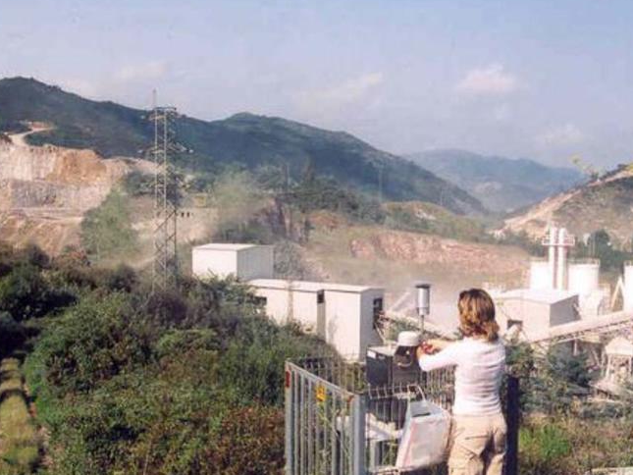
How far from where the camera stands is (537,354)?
1741 centimetres

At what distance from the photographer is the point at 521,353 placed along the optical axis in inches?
408

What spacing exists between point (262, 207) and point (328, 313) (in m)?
26.8

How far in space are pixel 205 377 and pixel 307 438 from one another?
269 inches

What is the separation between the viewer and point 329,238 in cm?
5432

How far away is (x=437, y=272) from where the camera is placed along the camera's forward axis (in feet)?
173

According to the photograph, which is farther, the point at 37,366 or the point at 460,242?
the point at 460,242

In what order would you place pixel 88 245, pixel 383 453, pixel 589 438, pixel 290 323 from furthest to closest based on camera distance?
1. pixel 88 245
2. pixel 290 323
3. pixel 589 438
4. pixel 383 453

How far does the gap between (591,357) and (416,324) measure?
20.7 feet

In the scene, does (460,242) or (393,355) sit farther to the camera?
(460,242)

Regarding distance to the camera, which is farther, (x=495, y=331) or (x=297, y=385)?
(x=297, y=385)

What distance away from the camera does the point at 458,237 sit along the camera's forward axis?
195 feet

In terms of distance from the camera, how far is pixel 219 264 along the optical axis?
29772 mm

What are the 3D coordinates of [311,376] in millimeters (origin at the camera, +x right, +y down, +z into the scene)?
(-30, 800, 4934)

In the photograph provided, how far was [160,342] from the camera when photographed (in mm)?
15316

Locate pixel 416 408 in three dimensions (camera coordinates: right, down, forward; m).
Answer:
(0.51, 0.88, 4.42)

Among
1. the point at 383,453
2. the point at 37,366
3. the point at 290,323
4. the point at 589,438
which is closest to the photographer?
the point at 383,453

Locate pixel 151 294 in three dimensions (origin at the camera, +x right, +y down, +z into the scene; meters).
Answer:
(-4.36, 1.52, 22.42)

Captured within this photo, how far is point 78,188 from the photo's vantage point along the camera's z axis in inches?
2185

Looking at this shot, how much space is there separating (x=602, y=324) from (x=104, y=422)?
1789 centimetres

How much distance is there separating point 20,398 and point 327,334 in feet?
41.7

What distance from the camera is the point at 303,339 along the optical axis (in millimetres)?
21844

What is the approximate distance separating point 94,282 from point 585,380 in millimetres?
15891
